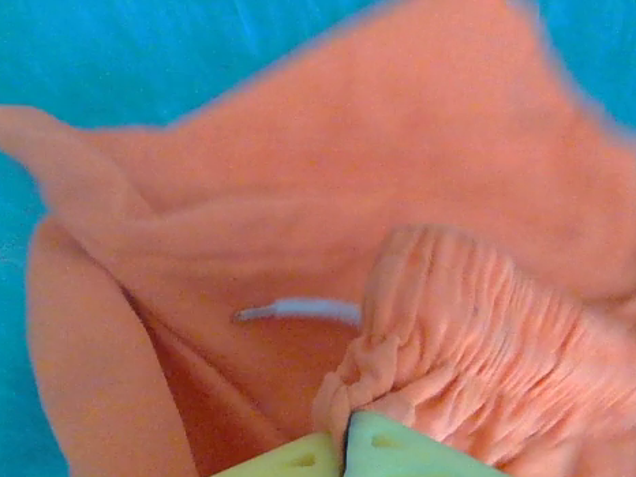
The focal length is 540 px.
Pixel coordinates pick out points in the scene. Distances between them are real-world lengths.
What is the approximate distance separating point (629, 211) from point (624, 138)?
44 mm

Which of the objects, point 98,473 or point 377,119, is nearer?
point 98,473

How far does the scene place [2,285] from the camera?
0.195 metres

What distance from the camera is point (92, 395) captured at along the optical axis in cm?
18.5

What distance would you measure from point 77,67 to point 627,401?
12.22 inches

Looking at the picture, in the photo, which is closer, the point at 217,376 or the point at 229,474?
the point at 229,474

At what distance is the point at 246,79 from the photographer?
229mm

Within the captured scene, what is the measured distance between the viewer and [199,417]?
212 mm

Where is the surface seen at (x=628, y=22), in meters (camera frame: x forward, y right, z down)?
(0.313, 0.185, -0.129)

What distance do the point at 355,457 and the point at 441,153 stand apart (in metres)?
0.211

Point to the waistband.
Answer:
(493, 329)

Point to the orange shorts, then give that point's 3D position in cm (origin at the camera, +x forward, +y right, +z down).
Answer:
(452, 191), at (26.7, 6.7, -2.4)

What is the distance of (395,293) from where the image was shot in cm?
16.6

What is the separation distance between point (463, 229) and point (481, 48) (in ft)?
0.308

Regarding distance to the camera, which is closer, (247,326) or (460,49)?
(247,326)

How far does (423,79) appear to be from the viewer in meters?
0.261

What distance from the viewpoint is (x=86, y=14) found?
0.207m

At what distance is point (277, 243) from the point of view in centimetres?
22.6

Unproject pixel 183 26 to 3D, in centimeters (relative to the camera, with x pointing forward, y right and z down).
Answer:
(22.0, -5.4, -8.6)
